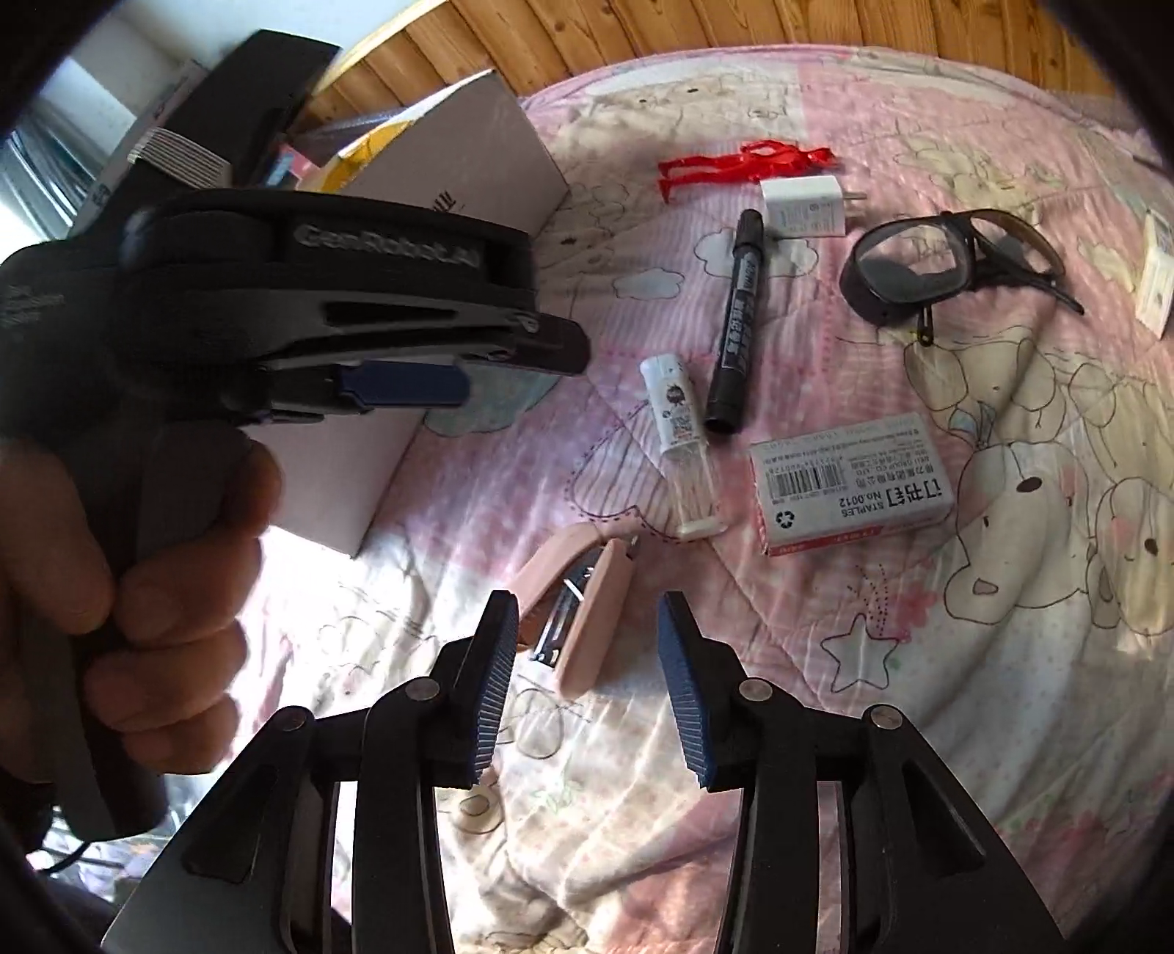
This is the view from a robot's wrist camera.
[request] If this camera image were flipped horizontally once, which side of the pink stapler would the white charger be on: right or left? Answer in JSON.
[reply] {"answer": "left"}
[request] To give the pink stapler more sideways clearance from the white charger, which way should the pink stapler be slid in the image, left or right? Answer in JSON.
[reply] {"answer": "left"}
